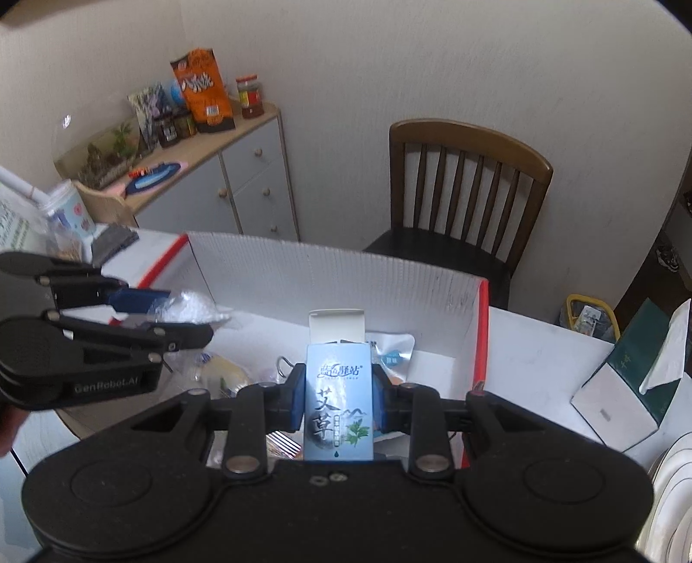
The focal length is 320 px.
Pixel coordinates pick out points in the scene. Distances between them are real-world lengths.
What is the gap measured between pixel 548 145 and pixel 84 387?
38.91 inches

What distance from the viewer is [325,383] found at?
12.8 centimetres

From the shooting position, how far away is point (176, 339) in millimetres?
168

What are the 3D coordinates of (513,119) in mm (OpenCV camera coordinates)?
(460, -466, 667)

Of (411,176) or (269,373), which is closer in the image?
(269,373)

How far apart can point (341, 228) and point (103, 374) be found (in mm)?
1103

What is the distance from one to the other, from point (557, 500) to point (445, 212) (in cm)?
99.5

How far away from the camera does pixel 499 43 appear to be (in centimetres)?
53.3

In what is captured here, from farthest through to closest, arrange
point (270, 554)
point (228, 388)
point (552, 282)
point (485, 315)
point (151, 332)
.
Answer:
point (552, 282), point (228, 388), point (485, 315), point (151, 332), point (270, 554)

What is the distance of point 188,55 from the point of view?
2.036ft

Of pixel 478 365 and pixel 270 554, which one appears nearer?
pixel 270 554

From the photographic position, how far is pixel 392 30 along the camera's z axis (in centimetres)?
61.1

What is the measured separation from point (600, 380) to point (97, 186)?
0.982 meters

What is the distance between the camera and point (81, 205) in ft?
1.588

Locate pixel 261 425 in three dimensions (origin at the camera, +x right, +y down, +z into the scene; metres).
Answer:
(-0.019, 0.031, 0.072)

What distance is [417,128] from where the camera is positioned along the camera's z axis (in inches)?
30.27

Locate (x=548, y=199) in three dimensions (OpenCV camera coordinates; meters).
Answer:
(0.620, -0.284, 0.777)

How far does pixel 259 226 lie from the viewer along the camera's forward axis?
0.971 metres

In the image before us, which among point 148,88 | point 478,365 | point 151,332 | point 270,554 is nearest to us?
point 270,554

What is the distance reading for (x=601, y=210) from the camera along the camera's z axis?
2.318 feet

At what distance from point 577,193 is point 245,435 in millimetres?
1022

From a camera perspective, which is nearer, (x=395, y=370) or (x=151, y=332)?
(x=151, y=332)

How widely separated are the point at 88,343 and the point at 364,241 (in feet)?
3.605
